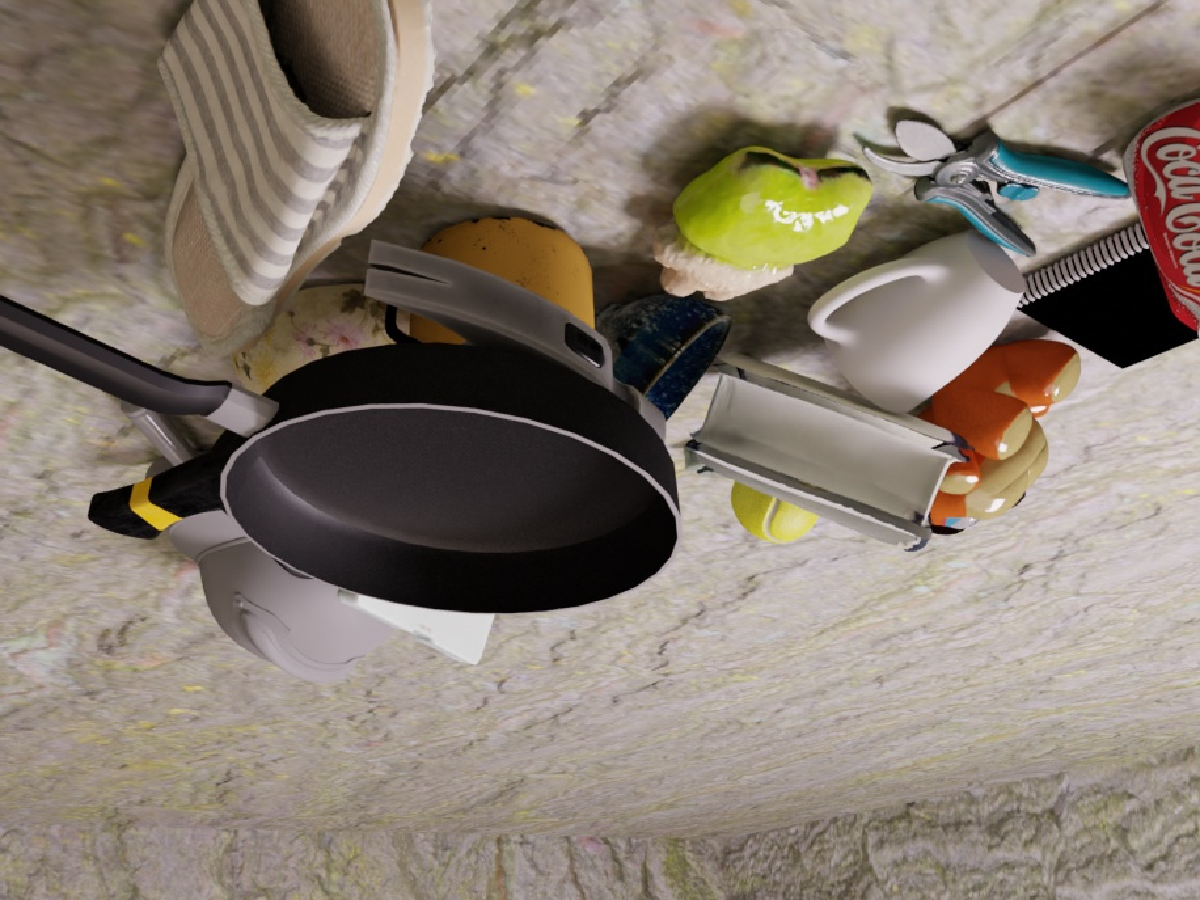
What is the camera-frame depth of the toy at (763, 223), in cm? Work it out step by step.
Edges: (660, 284), (866, 170)
Actual size across the line of sight ~ 11.7 cm
Size in the image = sqrt((866 - 660)**2 + (284 - 170)**2) = 235 px
Focal length ~ 1200 px
Depth = focal length * actual size / size in the image = 1200 * 11.7 / 235 = 59.7 cm
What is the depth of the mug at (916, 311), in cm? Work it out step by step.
Edges: (840, 374), (1005, 251)
Actual size across the line of sight ~ 11.0 cm
Size in the image = sqrt((1005 - 840)**2 + (374 - 251)**2) = 206 px
Depth = focal length * actual size / size in the image = 1200 * 11.0 / 206 = 64.1 cm
